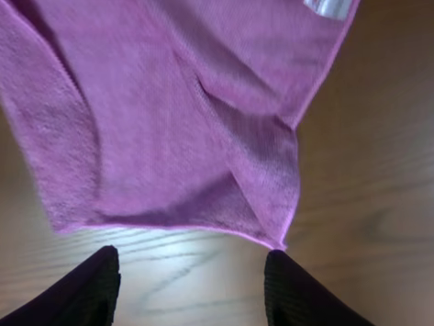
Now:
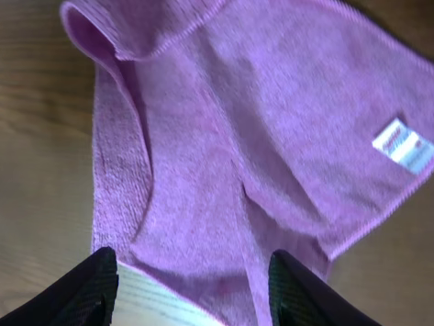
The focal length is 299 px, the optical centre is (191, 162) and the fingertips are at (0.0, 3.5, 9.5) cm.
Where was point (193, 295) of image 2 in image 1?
[180, 220]
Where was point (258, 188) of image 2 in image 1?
[215, 79]
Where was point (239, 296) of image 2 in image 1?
[226, 198]
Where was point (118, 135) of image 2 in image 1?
[36, 79]
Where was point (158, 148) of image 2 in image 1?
[88, 80]
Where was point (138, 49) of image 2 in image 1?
out of view
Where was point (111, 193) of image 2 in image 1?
[51, 150]
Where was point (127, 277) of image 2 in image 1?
[103, 240]
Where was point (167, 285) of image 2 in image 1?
[149, 224]
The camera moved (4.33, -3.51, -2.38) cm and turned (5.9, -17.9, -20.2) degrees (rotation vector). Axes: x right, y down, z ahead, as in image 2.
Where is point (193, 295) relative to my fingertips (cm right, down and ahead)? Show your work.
Match in image 1: (180, 220)
Lens distortion: small
Without the rotation = (180, 220) rotated by (-5.9, 17.9, 20.2) degrees = (248, 263)
Shift in x = 248 - 193 = 55 px
Pixels from centre = 248 - 191 = 57 px
Depth = (focal length * move right - pixels from centre * move ahead) / shift = (299 * 4.33 - 57 * (-2.38)) / 55 = (1294.67 - (-135.66)) / 55 = 1430.33 / 55 = 26.0 cm
Right of the camera: about 0.1 cm
Down from the camera: about 11.7 cm
Offset = (right, down, depth) - fingertips = (0.1, 11.7, 26.0) - (0.0, 3.5, 9.5) = (0.1, 8.2, 16.5) cm
Would closing now pinch that exact spot? no
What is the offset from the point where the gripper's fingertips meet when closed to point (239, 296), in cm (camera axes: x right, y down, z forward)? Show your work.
Match in image 1: (226, 198)
Lens distortion: small
Without the rotation = (226, 198) rotated by (-5.9, 17.9, 20.2) degrees = (305, 262)
Shift in x = 305 - 239 = 66 px
Pixels from centre = 305 - 191 = 114 px
Depth = (focal length * move right - pixels from centre * move ahead) / shift = (299 * 4.33 - 114 * (-2.38)) / 66 = (1294.67 - (-271.32)) / 66 = 1565.99 / 66 = 23.7 cm
Right of the camera = (x - centre x) * depth / focal length = (239 - 191) * 23.7 / 299 = 3.8 cm
Down from the camera = (y - centre y) * depth / focal length = (296 - 162) * 23.7 / 299 = 10.6 cm
Offset = (right, down, depth) - fingertips = (3.8, 10.6, 23.7) - (0.0, 3.5, 9.5) = (3.8, 7.1, 14.2) cm
Would closing now pinch that exact spot? no
